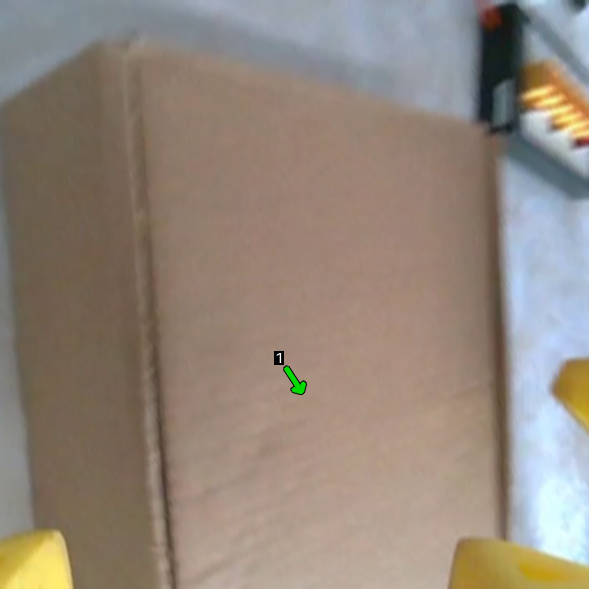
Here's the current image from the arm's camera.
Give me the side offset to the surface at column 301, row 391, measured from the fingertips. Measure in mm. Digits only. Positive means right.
+9
